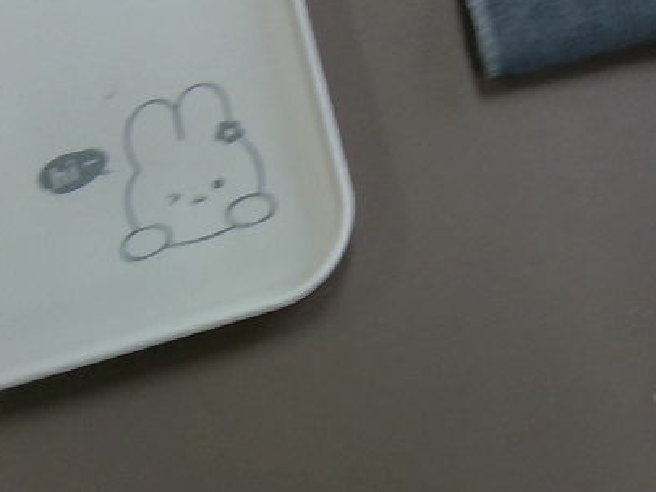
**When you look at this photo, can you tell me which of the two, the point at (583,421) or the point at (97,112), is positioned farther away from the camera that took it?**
the point at (97,112)

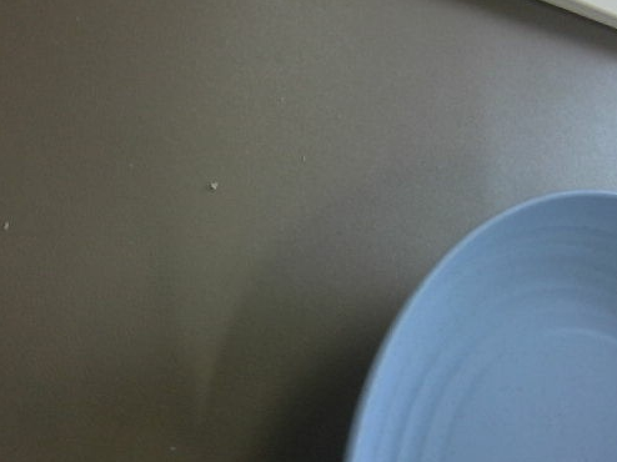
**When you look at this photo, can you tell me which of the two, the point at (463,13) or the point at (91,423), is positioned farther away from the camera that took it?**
the point at (463,13)

